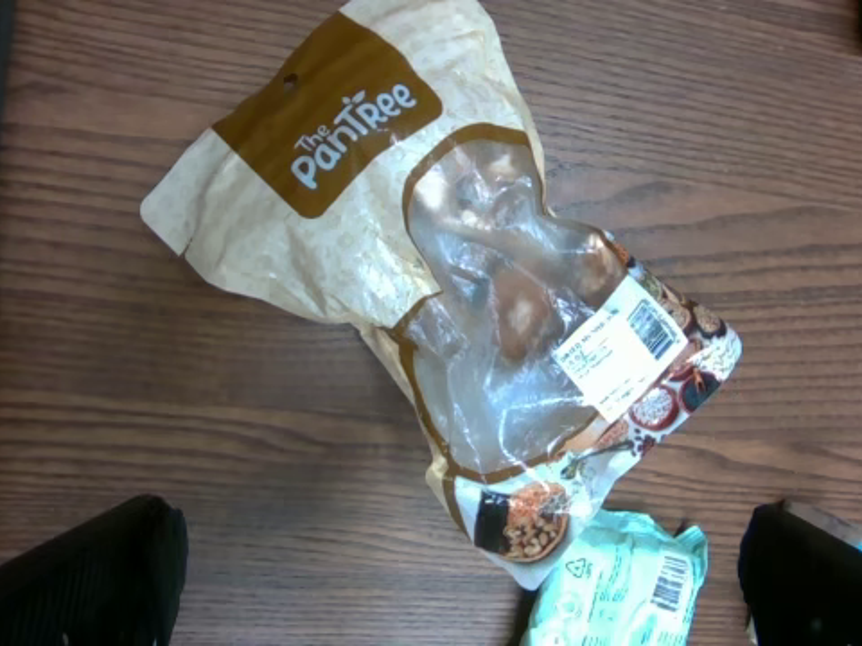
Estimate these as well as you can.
- answer left or right: which way must the mint-green pack move to be horizontally centred in the image?
= left
- Does the snack bag at column 345, row 205 need to move down or up in the image so that it reaches the mint-green pack?
= down
- What displacement of the snack bag at column 345, row 205, in camera-frame left/right, up/down and forward/back, would make it coincide with the barcode label at column 674, row 573? Report lengths in centimetres. Count right and down and forward as positive.
= (+13.7, +15.4, +6.4)
